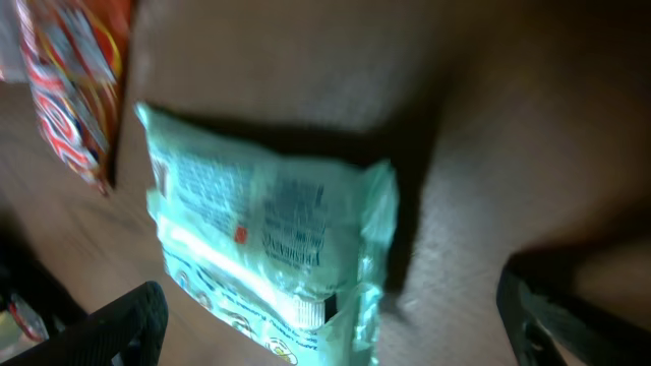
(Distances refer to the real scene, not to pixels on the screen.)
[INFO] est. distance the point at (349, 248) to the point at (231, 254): 1.7 inches
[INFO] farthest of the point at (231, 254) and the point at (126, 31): the point at (126, 31)
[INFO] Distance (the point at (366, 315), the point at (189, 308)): 6.0 inches
